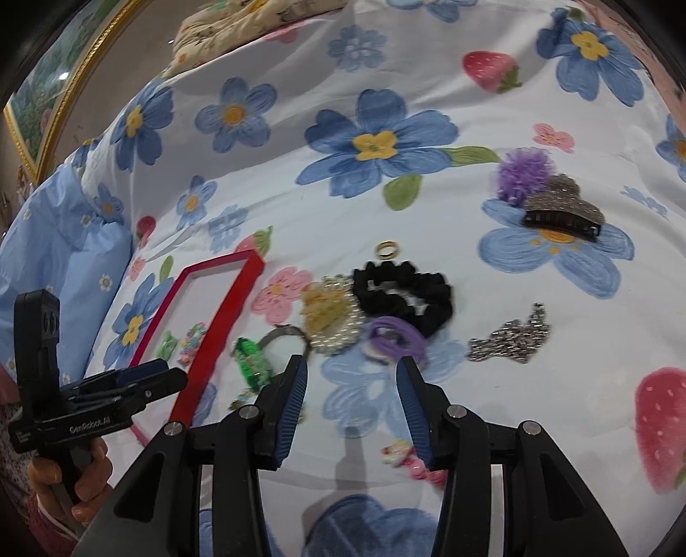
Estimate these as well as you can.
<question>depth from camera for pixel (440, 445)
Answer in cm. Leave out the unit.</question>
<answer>6.7</answer>
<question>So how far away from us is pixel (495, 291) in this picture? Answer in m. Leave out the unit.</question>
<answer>0.189</answer>
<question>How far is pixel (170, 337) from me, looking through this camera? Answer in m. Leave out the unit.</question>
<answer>0.346</answer>
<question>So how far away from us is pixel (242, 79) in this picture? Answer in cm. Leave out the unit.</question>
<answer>36.1</answer>
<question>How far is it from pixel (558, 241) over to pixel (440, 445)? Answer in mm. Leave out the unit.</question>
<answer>231</answer>
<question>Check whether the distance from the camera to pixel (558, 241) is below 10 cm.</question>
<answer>No</answer>
